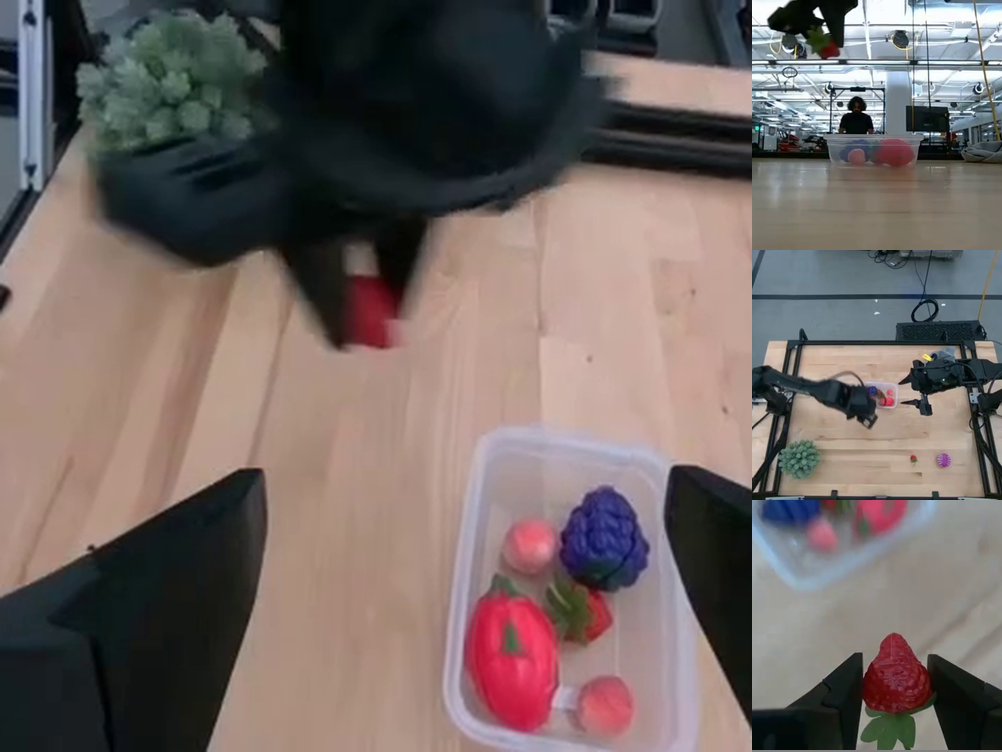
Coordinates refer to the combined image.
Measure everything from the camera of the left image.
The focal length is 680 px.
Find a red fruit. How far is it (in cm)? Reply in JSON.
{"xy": [508, 657], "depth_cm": 33.5}
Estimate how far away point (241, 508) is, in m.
0.091
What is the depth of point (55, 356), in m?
0.477
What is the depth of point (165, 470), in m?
0.432
